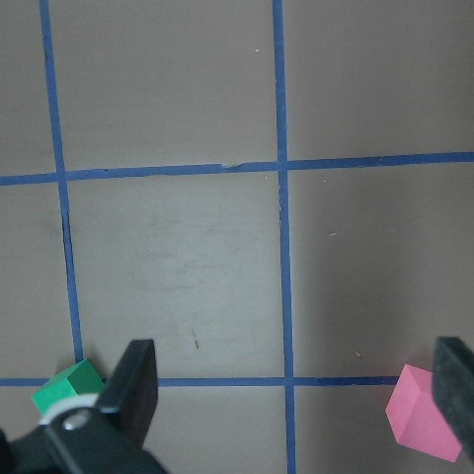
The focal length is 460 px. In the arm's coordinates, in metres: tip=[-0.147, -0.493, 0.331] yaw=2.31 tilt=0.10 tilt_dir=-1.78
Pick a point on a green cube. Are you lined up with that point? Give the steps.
Green cube: pixel (71, 387)
Spot straight below the gripper: (297, 232)
Offset right in the image ≈ -0.240 m
Offset up in the image ≈ -0.158 m
Image right, in the arm's axes = (cos(yaw), sin(yaw)) = (cos(2.31), sin(2.31)) = (-0.674, 0.739)
Image up, in the arm's axes = (-sin(yaw), cos(yaw)) = (-0.739, -0.674)
Move = offset right × image right + offset up × image up = -0.240 × (-0.674, 0.739) + (-0.158) × (-0.739, -0.674) = (0.279, -0.071) m
Target = tip + move = (-0.147, -0.493) + (0.279, -0.071) = (0.132, -0.564) m
Length of the move = √(0.279² + (-0.071)²) = 0.288 m
Lined up (within 0.02 m)? 0.288 ≥ 0.02, so no
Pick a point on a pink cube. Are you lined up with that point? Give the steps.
Pink cube: pixel (420, 411)
Spot straight below the gripper: (297, 232)
Offset right in the image ≈ 0.115 m
Offset up in the image ≈ -0.167 m
Image right, in the arm's axes = (cos(yaw), sin(yaw)) = (cos(2.31), sin(2.31)) = (-0.674, 0.739)
Image up, in the arm's axes = (-sin(yaw), cos(yaw)) = (-0.739, -0.674)
Move = offset right × image right + offset up × image up = 0.115 × (-0.674, 0.739) + (-0.167) × (-0.739, -0.674) = (0.046, 0.198) m
Target = tip + move = (-0.147, -0.493) + (0.046, 0.198) = (-0.101, -0.295) m
Length of the move = √(0.046² + 0.198²) = 0.203 m
Lined up (within 0.02 m)? 0.203 ≥ 0.02, so no
